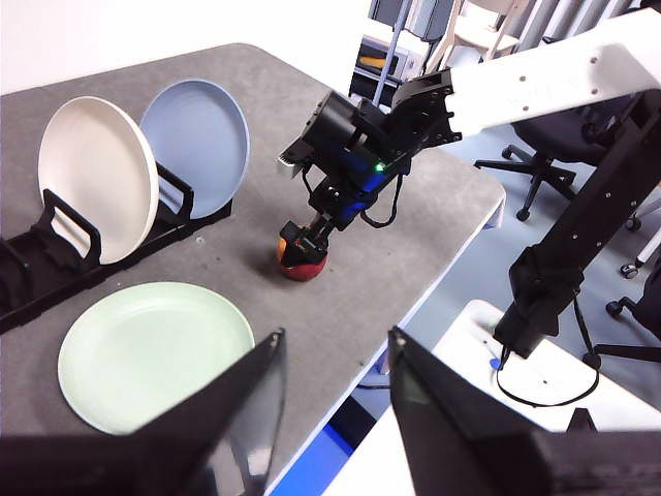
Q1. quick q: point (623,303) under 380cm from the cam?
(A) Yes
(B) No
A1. (A) Yes

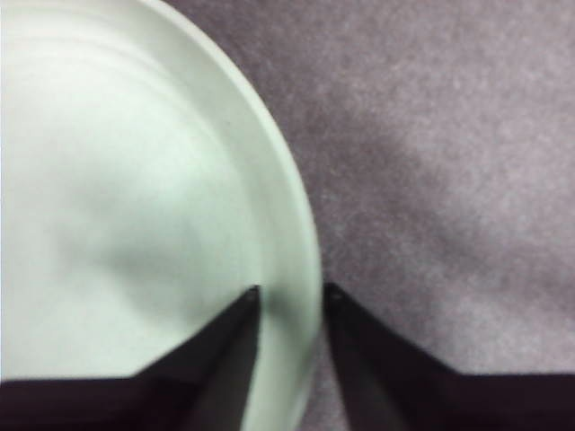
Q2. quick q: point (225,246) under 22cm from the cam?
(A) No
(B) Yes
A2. (B) Yes

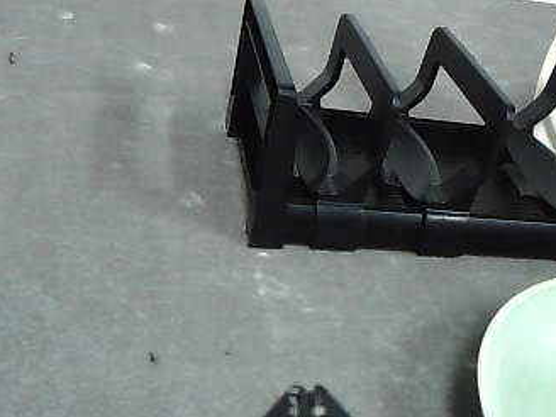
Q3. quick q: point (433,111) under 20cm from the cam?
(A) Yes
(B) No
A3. (B) No

